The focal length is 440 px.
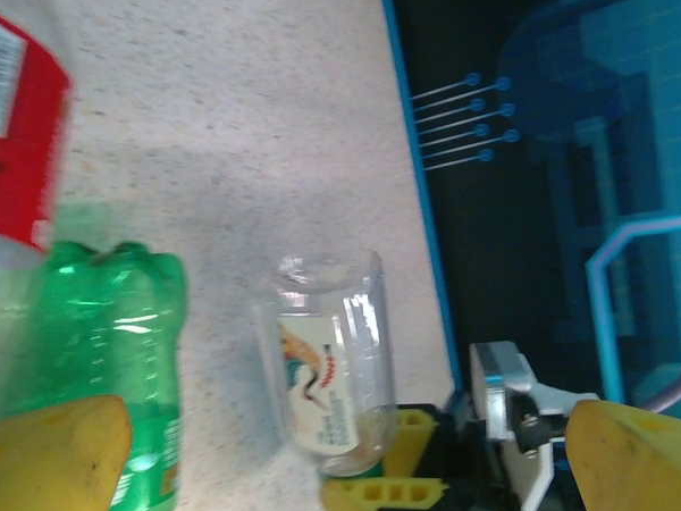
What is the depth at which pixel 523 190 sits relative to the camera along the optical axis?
629mm

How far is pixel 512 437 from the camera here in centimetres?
22.1

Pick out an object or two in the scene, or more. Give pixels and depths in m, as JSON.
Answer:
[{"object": "green bottle", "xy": [103, 365], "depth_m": 0.159}, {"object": "red-labelled bottle", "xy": [11, 137], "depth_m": 0.128}]

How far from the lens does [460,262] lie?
27.13 inches

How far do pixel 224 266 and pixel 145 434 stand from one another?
0.142m

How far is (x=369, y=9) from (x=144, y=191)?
1.488ft

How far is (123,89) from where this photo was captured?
24.1 centimetres

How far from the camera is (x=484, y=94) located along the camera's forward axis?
0.635 m

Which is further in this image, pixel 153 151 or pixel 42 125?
pixel 153 151

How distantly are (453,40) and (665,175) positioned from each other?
1.104 feet

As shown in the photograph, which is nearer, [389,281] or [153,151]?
[153,151]

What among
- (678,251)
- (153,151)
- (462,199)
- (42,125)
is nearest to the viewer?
(42,125)

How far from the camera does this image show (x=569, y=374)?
64.0cm

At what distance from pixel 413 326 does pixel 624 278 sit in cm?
29.6

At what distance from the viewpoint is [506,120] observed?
0.626m

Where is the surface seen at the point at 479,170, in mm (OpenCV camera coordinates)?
(206, -125, 654)

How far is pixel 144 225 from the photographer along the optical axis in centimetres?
24.2

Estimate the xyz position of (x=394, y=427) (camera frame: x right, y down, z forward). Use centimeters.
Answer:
(2.9, 9.1, 23.3)
